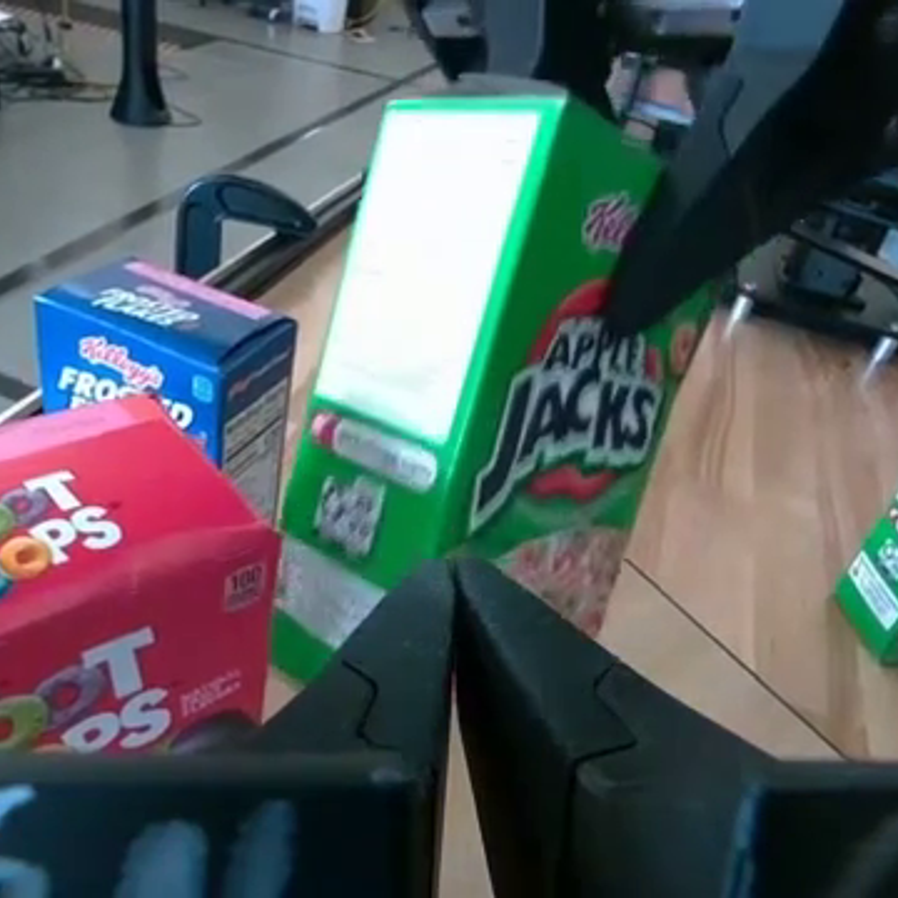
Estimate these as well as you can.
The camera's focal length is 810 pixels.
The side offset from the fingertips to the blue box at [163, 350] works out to 77 millimetres to the left.
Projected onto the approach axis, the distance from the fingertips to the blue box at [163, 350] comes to 140 millimetres.
